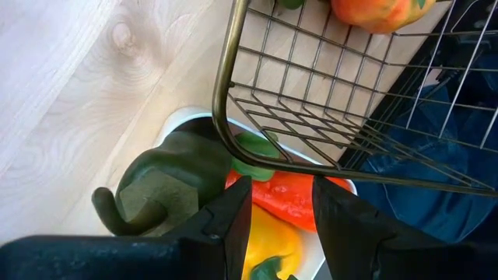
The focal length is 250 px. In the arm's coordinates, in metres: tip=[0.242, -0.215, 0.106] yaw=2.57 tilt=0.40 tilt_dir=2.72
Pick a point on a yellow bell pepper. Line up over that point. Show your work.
Yellow bell pepper: at (275, 241)
Spot straight below the gripper: (212, 129)
Offset right in the image: about 0.022 m
Offset up in the image: about -0.063 m
Image right, in the arm's axes = (cos(yaw), sin(yaw)) = (cos(2.57), sin(2.57)) = (-0.841, 0.541)
Image up, in the arm's axes = (-sin(yaw), cos(yaw)) = (-0.541, -0.841)
Move = offset right * image right + offset up * image up = 0.022 * (-0.841, 0.541) + (-0.063) * (-0.541, -0.841) = (0.016, 0.065) m
Target = tip + move = (0.242, -0.215) + (0.016, 0.065) = (0.258, -0.150) m
Length of the move = sqrt(0.016^2 + 0.065^2) = 0.067 m
Lined up already (within 0.02 m)? 0.067 >= 0.02, so no
